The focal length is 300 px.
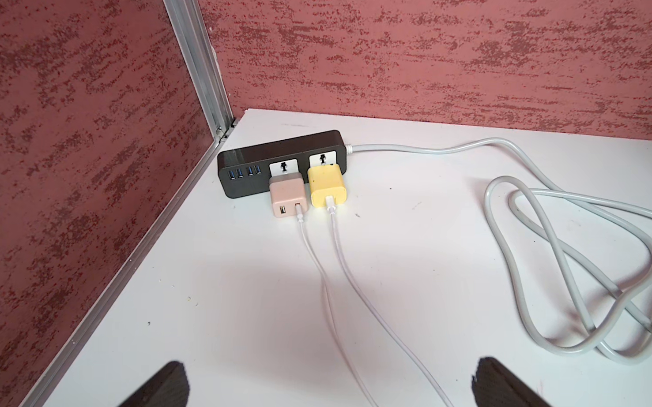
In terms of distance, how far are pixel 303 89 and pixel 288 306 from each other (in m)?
0.327

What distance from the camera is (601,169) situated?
37.5 centimetres

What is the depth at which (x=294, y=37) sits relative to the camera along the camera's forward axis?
0.425 metres

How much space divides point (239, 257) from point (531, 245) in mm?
309

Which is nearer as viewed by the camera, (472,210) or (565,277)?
(565,277)

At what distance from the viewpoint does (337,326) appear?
0.872 ft

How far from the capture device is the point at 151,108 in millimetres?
398

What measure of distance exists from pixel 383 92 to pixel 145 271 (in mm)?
382

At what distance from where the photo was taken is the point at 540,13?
34.1 centimetres

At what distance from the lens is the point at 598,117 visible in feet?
1.327

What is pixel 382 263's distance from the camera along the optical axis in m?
0.305

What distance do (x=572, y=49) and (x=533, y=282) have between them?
0.911 ft

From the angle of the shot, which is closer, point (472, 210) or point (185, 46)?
point (472, 210)

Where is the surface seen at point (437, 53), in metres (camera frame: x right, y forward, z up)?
(0.149, 0.396, 0.188)

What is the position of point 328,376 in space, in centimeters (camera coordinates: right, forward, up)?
(0.2, 24.1, -13.2)

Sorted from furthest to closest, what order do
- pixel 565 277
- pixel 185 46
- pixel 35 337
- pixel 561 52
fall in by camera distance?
pixel 185 46
pixel 561 52
pixel 35 337
pixel 565 277

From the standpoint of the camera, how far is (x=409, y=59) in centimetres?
41.0

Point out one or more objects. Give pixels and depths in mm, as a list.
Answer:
- pink charger (287, 196): 342 mm
- yellow charger (326, 187): 348 mm
